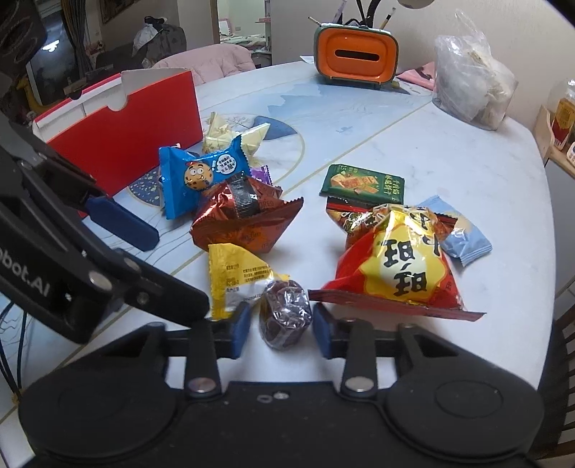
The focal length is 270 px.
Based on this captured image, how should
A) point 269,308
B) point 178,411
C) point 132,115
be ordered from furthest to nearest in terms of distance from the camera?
point 132,115
point 269,308
point 178,411

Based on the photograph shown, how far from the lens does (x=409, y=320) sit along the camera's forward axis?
0.172 m

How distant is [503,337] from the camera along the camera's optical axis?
15.2 cm

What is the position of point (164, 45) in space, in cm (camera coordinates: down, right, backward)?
(-147.7, -87.8, -143.0)

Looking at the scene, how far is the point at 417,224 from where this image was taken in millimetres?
146

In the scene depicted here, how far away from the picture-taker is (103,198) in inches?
5.23

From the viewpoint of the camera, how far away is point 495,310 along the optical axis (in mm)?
168

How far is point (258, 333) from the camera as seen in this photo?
17.0 centimetres

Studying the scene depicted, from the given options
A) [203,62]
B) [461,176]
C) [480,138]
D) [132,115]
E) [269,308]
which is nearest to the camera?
[269,308]

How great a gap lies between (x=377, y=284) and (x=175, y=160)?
0.646 ft

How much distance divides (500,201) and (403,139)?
17.1 centimetres

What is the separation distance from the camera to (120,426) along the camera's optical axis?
0.037m

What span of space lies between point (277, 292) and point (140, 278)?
3.10 inches

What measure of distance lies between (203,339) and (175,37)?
2.228 metres

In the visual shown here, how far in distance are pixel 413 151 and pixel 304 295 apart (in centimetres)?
30.0

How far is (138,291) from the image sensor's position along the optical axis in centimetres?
8.2

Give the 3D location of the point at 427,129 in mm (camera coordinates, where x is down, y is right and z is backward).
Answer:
(-202, 253, -385)

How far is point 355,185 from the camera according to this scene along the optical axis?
25.6 cm

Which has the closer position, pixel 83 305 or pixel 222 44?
pixel 83 305

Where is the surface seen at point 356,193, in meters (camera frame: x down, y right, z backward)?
(-0.050, 0.072, -0.251)

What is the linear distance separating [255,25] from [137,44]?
7.520 feet

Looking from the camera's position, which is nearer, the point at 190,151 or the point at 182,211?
the point at 182,211

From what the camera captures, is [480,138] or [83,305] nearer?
[83,305]
